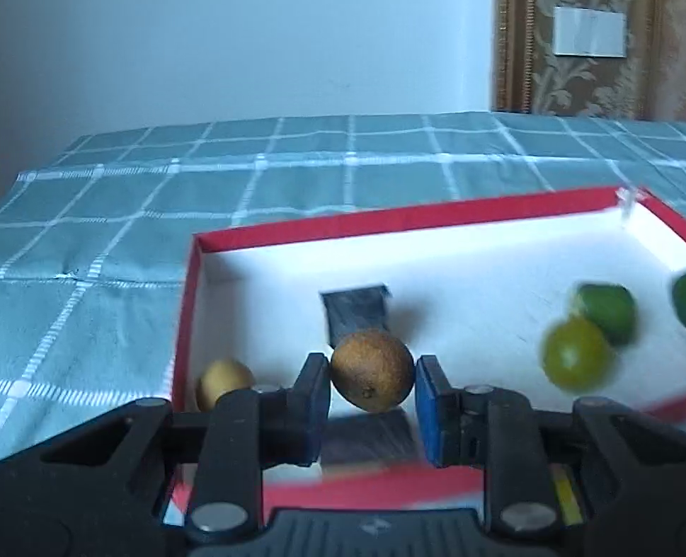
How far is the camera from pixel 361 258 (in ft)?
1.059

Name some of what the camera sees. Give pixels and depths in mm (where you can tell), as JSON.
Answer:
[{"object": "red box", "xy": [461, 218], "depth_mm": 329}, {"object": "brown kiwi-like fruit", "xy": [373, 370], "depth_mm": 152}, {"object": "smaller brown fruit", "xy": [224, 384]}]

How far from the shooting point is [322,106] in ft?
2.731

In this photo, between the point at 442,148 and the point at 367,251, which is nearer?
the point at 367,251

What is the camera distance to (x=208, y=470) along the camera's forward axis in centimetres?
7.5

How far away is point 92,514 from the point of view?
0.195 ft

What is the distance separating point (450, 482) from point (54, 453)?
5.31 inches

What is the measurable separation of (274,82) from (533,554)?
82.3 cm

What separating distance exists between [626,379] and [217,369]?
192 millimetres

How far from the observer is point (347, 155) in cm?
49.6

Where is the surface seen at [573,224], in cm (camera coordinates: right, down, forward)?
(16.1, -3.6, 34.3)

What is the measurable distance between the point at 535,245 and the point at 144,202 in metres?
0.319

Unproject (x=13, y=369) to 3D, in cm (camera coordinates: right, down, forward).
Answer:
(-18.5, 5.4, 25.2)

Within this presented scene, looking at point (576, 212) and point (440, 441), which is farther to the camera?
point (576, 212)

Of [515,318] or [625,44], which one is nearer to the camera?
[515,318]

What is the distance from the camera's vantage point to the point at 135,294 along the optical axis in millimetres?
312

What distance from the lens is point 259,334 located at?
0.274 metres

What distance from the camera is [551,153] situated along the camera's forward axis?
50.3 cm
